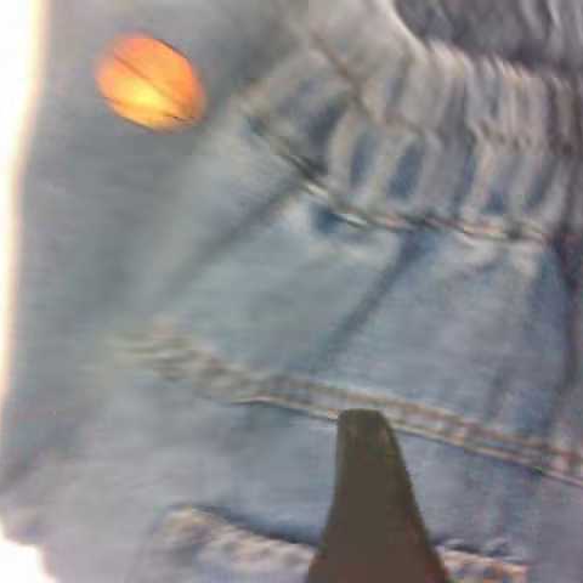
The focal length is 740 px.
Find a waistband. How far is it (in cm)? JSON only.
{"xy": [413, 130], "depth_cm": 24.9}
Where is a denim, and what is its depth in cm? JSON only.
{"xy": [380, 227], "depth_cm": 25.6}
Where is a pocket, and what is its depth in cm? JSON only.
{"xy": [194, 545], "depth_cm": 26.8}
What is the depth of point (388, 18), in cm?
24.3
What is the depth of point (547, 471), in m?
0.258
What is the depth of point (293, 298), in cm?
26.5
